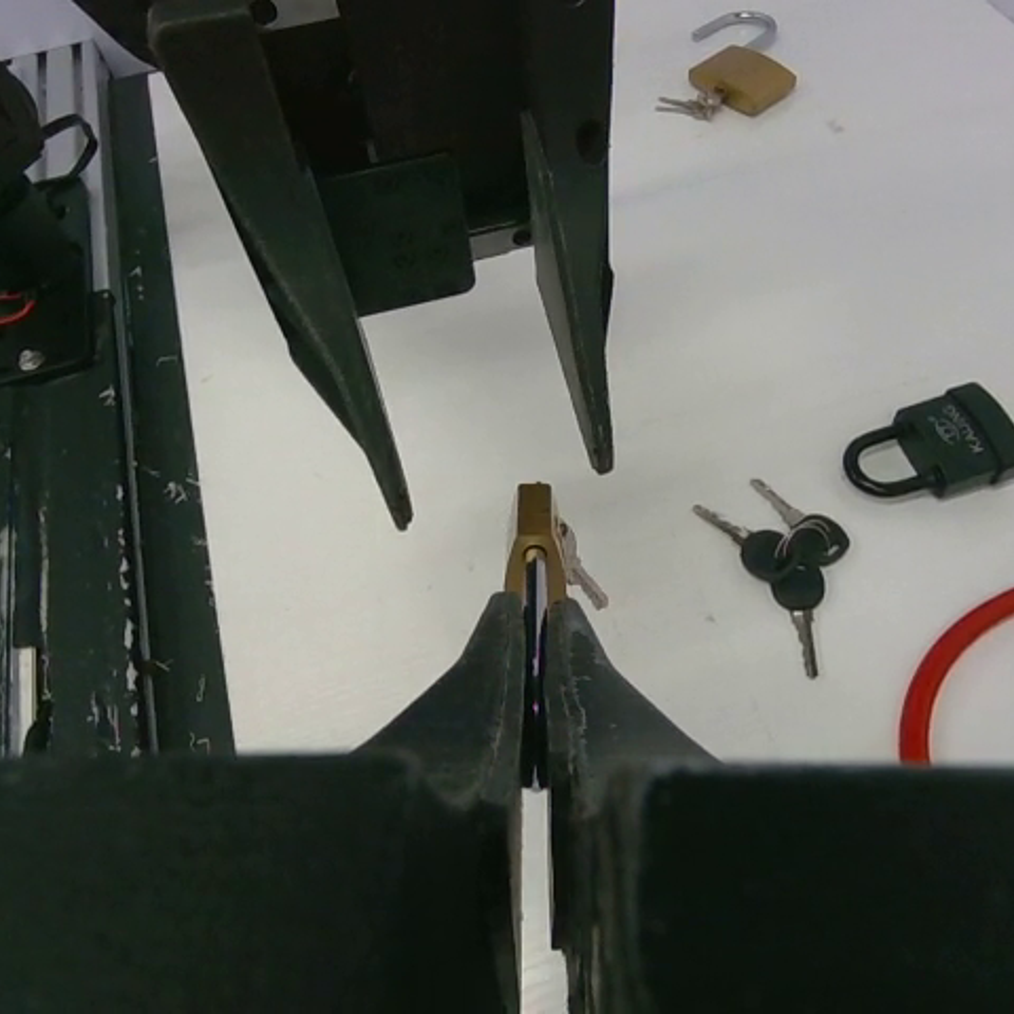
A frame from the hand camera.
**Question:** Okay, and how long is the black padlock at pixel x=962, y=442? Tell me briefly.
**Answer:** 0.088 m, roughly.

